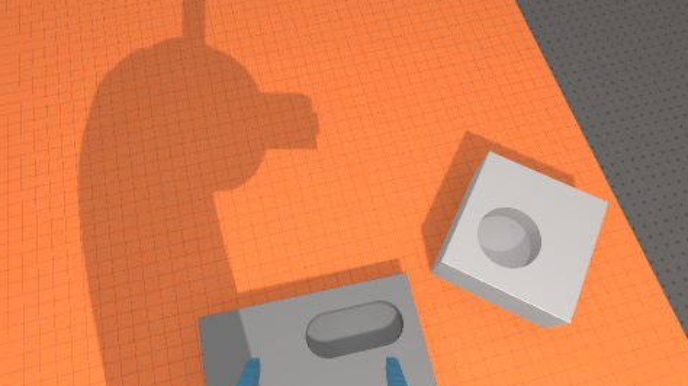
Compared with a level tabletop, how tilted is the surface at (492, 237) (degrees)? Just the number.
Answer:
0
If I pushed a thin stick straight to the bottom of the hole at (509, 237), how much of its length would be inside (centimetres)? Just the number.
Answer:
2
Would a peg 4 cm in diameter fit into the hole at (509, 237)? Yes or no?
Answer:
Yes
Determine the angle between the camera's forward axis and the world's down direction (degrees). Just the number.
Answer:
24
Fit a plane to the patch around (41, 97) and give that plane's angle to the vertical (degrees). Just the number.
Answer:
90
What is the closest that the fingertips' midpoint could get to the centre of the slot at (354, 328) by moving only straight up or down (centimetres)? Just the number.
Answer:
4
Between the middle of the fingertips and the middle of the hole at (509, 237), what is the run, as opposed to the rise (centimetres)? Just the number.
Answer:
18
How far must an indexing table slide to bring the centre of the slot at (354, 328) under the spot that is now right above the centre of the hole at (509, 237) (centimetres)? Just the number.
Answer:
15
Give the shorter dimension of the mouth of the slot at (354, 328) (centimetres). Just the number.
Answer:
4
